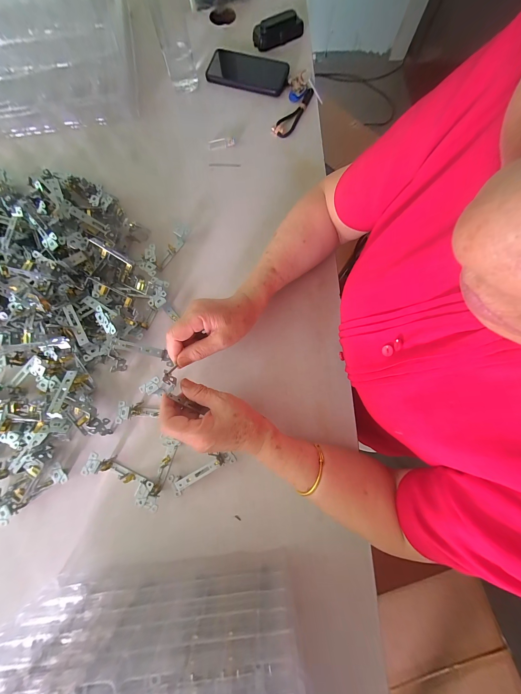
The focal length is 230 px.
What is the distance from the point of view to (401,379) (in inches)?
9.18

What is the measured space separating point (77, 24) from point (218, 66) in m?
0.255

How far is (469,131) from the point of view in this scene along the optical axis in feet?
0.576

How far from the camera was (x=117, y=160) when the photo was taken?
45.7 centimetres

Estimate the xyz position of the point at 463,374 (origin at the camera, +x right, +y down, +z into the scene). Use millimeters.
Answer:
(170, 23, 194)

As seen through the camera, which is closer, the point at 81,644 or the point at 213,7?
the point at 81,644

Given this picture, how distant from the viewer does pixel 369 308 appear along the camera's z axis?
0.256 meters

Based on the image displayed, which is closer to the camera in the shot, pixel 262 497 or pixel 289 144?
pixel 262 497

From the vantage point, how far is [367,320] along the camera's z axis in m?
0.262

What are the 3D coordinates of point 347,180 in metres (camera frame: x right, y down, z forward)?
(0.112, -0.215, 0.299)

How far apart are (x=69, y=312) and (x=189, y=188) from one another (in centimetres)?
31.7

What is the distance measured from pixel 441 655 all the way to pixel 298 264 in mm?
916

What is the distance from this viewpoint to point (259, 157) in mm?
472

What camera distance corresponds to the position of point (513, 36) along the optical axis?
0.147m

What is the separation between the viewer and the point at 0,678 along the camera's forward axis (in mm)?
222

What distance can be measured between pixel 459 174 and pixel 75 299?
50.0 centimetres

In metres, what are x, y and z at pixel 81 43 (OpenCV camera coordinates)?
(-0.302, -0.513, 0.390)

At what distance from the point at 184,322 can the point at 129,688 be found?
1.125ft

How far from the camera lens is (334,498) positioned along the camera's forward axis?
28.5 cm

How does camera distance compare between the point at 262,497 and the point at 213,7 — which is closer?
the point at 262,497

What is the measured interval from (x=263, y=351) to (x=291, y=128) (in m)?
0.467

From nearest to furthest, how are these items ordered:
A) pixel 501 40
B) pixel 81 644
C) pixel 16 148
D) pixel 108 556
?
pixel 501 40
pixel 81 644
pixel 108 556
pixel 16 148

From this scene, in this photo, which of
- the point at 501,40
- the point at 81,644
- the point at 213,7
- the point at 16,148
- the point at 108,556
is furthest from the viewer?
the point at 213,7
